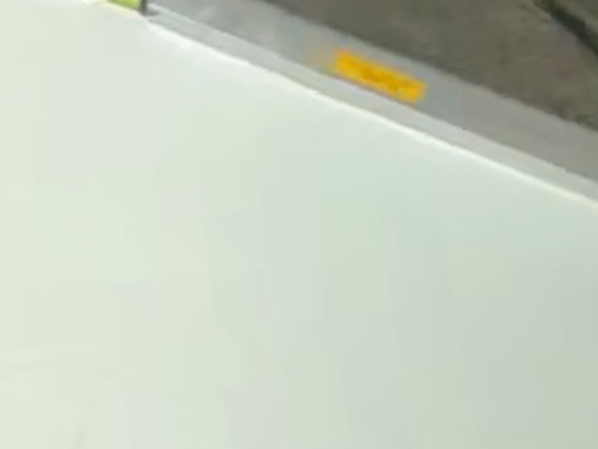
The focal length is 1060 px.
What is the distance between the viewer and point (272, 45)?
0.88m

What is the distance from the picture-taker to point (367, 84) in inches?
34.80

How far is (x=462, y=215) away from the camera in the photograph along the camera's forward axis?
85.6 centimetres

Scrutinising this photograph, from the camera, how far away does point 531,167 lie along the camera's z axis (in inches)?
34.91

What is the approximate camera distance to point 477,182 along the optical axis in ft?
2.86

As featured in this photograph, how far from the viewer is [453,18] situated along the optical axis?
2.06 metres

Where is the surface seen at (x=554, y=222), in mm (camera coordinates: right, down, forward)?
(190, -5, 873)

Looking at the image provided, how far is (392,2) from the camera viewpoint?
2.07m

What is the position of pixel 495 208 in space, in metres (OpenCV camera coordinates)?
(0.146, -0.014, 0.864)

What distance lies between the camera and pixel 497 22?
2.04 meters

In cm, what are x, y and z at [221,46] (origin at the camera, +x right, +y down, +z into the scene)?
(-6.4, -14.8, 88.1)

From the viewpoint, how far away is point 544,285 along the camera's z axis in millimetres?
849
